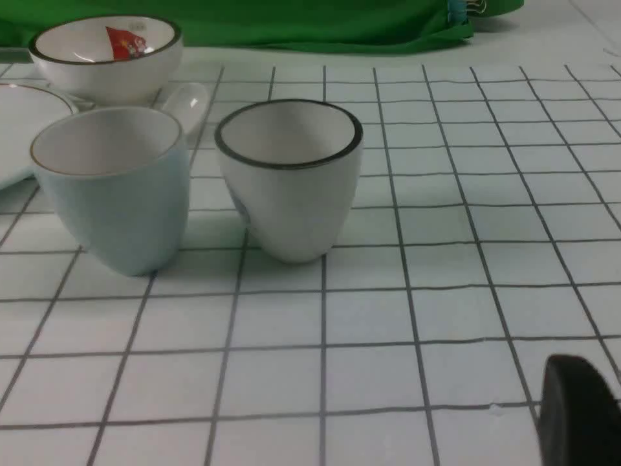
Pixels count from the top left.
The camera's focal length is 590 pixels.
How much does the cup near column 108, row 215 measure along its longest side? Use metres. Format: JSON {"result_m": 0.092}
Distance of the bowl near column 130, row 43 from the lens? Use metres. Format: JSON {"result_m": 0.504}
